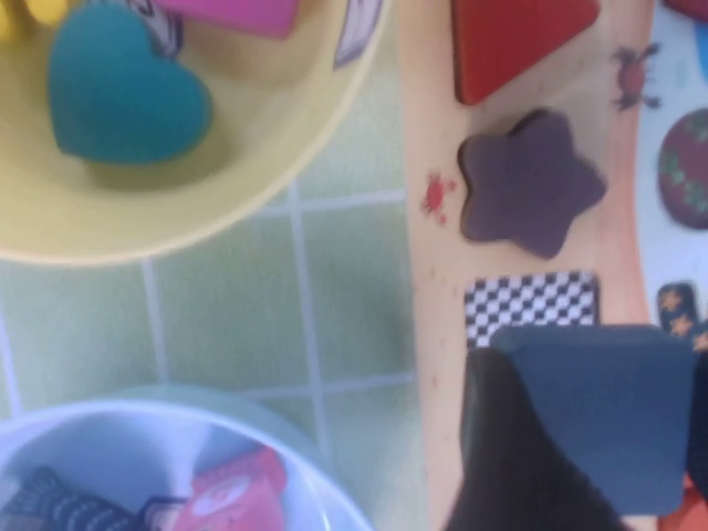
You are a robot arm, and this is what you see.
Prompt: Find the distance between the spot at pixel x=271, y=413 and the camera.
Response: 18.2 centimetres

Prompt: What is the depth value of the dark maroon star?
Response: 16.7 centimetres

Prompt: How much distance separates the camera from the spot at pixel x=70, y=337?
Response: 18.0 centimetres

